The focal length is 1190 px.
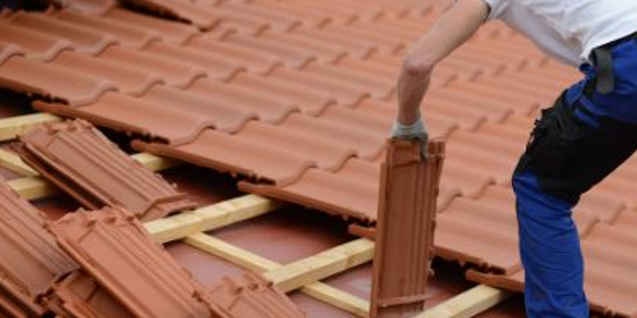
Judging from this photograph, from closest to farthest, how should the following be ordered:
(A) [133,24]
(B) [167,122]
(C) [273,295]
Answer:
1. (C) [273,295]
2. (B) [167,122]
3. (A) [133,24]

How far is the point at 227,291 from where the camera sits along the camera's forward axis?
2.66m

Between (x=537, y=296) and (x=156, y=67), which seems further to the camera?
(x=156, y=67)

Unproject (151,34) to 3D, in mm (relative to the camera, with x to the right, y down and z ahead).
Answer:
(-701, -525, 5055)

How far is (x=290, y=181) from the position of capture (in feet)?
12.3

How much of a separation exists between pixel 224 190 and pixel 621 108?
4.91 ft

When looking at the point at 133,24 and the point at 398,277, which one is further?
the point at 133,24

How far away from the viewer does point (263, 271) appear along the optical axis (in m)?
3.17

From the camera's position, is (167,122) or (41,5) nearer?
(167,122)

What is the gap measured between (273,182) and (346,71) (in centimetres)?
160

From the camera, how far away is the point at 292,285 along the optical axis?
3178 mm

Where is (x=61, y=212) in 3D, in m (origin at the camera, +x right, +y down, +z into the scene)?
(-0.72, 0.15, 3.39)

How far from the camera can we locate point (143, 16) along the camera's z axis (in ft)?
17.9

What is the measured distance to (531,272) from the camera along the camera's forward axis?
2922 mm

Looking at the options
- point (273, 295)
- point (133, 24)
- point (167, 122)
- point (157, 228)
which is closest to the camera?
point (273, 295)

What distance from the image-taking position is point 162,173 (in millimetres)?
3883

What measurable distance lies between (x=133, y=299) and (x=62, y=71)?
6.15 ft

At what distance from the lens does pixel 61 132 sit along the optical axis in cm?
353

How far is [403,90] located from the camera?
9.42 feet

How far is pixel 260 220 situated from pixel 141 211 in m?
0.46

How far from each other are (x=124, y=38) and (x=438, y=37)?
96.0 inches

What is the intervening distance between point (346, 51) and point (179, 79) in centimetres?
122

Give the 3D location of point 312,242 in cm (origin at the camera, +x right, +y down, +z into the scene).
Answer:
(-2, 25, 353)
